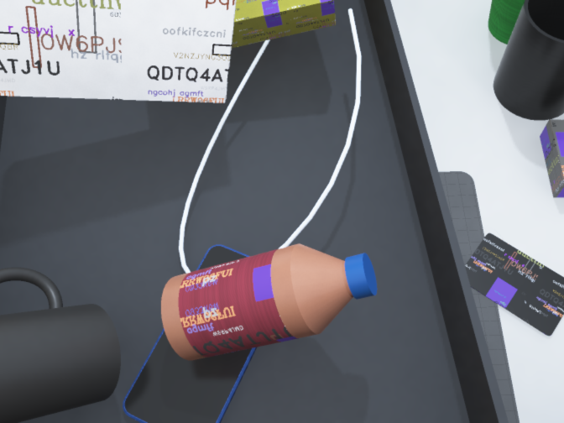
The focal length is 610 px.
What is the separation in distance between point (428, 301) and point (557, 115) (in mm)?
237

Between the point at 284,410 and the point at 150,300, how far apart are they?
5.77 inches

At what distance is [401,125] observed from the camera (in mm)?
561

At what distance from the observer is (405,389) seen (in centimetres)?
47.2

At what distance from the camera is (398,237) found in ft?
1.749

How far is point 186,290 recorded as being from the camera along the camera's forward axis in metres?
0.438

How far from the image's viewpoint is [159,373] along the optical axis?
480 mm

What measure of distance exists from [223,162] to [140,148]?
0.277 feet

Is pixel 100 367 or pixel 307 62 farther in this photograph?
pixel 307 62

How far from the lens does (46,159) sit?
0.591 m

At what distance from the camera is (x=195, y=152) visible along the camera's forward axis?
0.586 m

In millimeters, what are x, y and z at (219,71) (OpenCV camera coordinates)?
(-53, -119, 514)

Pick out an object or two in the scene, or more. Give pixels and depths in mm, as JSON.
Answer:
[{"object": "bottle", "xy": [261, 300], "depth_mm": 411}, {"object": "mug", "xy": [29, 357], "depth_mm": 399}]

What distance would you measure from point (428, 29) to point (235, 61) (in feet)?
0.690

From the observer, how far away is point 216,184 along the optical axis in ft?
1.863

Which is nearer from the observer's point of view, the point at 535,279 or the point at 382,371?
the point at 382,371

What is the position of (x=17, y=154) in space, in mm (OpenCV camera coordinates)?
(-260, -56, 596)

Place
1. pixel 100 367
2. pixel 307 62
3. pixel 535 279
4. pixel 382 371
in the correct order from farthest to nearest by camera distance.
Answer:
pixel 307 62, pixel 535 279, pixel 382 371, pixel 100 367
